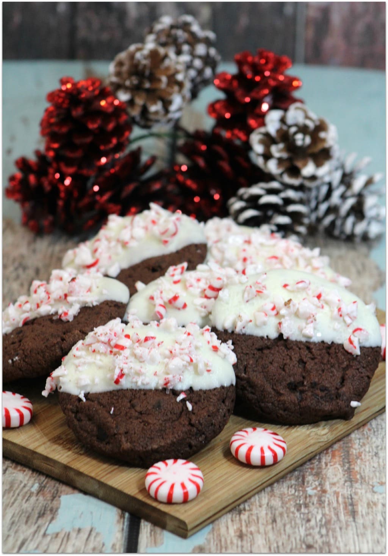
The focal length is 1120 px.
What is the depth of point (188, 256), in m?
0.511
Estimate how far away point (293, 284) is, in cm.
45.2
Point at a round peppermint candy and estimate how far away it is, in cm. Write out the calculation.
Pixel: (174, 481)
Endpoints: (146, 482), (203, 480)
Size in the image = sqrt((203 - 146)**2 + (482 - 480)**2) = 57 px
Real size ~ 2.0 cm
Depth = focal length * real size / size in the image = 1120 * 2.0 / 57 = 39.3 cm
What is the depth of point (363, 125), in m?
0.847
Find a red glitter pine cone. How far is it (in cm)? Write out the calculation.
Pixel: (206, 176)
Endpoints: (154, 201), (247, 154)
Size in the image = sqrt((247 - 154)**2 + (201 - 154)**2) = 104 px
Real size ~ 6.1 cm
Depth = focal length * real size / size in the image = 1120 * 6.1 / 104 = 65.7 cm
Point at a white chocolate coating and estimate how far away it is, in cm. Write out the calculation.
Pixel: (146, 358)
Endpoints: (47, 379), (232, 354)
Size in the image = sqrt((232 - 47)**2 + (379 - 354)**2) = 187 px
Real size ~ 7.1 cm
Depth = focal length * real size / size in the image = 1120 * 7.1 / 187 = 42.5 cm
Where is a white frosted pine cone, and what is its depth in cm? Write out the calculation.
Pixel: (296, 146)
Endpoints: (255, 130), (336, 163)
Size in the image = sqrt((336 - 255)**2 + (163 - 130)**2) = 87 px
Real size ~ 4.8 cm
Depth = focal length * real size / size in the image = 1120 * 4.8 / 87 = 61.8 cm
